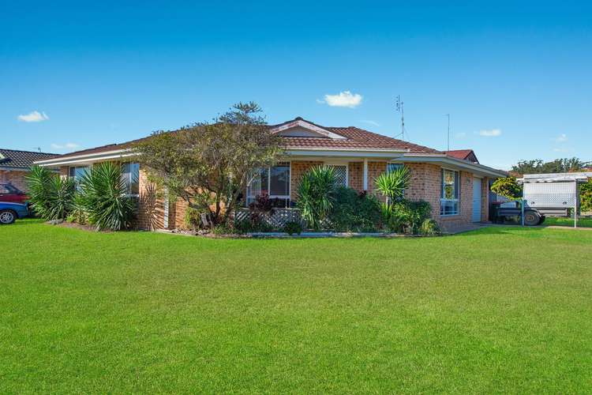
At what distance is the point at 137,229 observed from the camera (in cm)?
1608

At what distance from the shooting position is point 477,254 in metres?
10.2

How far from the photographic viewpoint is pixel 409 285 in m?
6.77

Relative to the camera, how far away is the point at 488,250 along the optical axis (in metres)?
11.0

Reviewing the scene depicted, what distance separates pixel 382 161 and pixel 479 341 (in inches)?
495

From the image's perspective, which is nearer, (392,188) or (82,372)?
(82,372)

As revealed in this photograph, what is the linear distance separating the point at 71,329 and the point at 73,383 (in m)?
1.41

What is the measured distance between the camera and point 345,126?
22328 millimetres

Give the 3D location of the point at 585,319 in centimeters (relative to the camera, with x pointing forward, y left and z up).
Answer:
(496, -358, -151)

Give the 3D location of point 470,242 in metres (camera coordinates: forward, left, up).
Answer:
(12.52, -5.43, -1.42)

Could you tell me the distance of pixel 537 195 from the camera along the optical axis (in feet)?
79.7

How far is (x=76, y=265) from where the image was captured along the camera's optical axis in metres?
8.39

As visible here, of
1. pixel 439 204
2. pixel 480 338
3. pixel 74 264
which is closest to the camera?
pixel 480 338

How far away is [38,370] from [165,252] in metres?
6.91

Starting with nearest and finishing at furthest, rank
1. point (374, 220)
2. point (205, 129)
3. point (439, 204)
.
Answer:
point (205, 129)
point (374, 220)
point (439, 204)

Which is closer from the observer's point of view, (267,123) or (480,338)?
(480,338)

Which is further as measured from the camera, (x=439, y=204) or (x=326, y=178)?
(x=439, y=204)

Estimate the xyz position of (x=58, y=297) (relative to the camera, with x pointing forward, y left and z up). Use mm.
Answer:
(5793, 3436, -1442)

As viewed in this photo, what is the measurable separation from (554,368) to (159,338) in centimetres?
378

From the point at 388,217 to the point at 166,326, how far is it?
11393 millimetres

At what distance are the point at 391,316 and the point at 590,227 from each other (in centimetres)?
1946

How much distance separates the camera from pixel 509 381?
3.33m

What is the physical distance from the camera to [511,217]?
22.2 m
